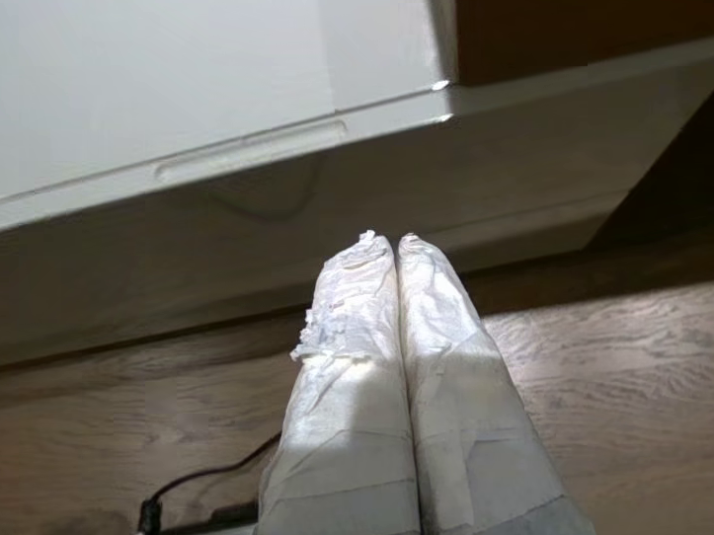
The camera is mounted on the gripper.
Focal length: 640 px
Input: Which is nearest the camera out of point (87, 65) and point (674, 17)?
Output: point (674, 17)
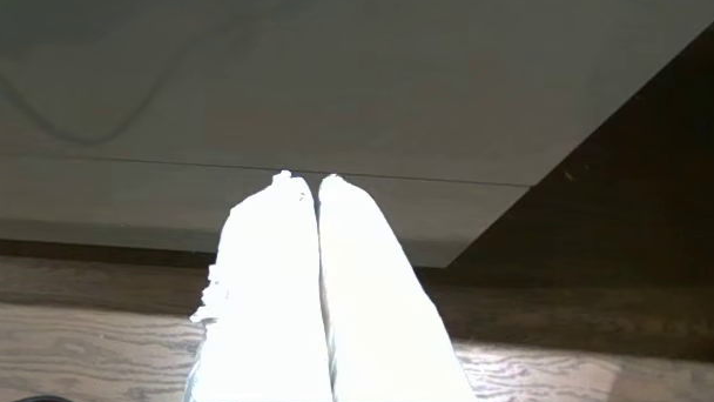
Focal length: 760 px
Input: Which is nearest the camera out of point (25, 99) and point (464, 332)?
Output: point (25, 99)
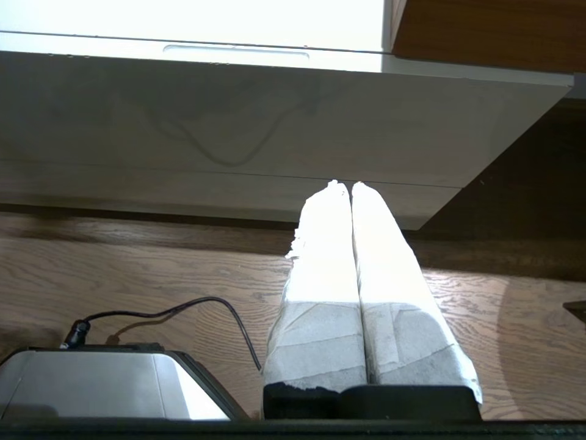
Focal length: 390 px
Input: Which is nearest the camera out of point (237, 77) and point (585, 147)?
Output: point (237, 77)
